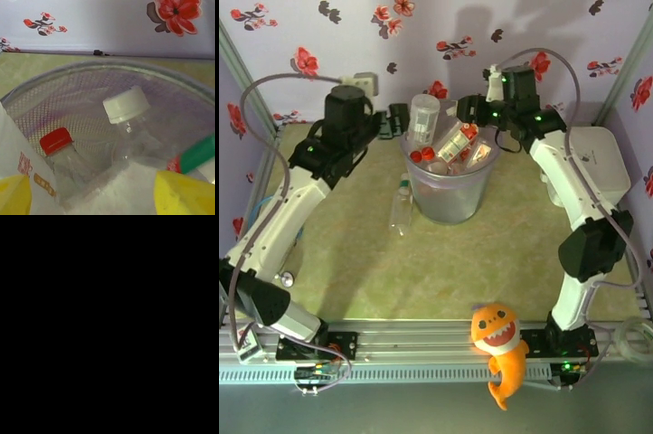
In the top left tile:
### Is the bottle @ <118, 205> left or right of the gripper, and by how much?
2 centimetres to the right

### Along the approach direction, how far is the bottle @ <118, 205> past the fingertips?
roughly 6 centimetres

